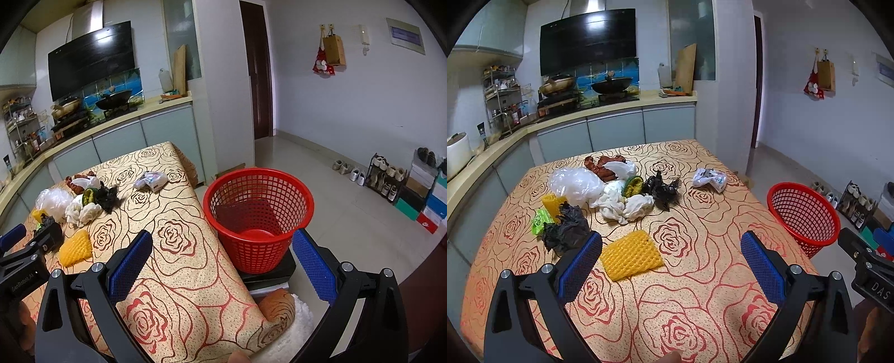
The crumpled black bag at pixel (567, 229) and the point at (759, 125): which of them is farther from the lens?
Farther: the point at (759, 125)
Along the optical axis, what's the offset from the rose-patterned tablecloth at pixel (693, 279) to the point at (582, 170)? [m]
Around 0.089m, I think.
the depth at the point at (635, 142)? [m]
Estimated at 1.109m.
